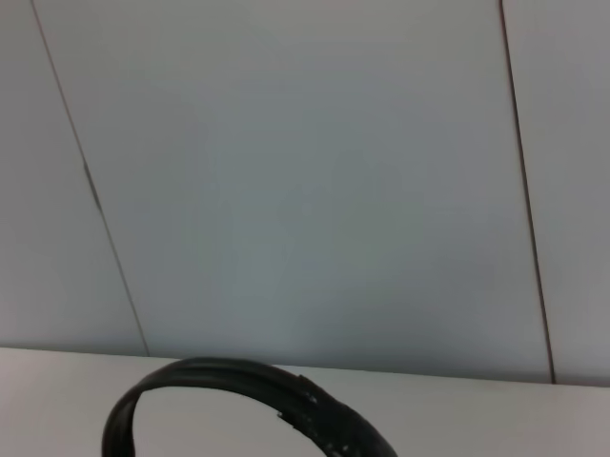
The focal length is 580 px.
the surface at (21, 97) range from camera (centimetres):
56.7
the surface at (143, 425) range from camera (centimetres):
46.5
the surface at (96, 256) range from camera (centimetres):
60.4
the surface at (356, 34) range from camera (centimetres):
39.9
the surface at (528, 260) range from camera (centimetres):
40.0
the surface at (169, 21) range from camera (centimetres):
46.5
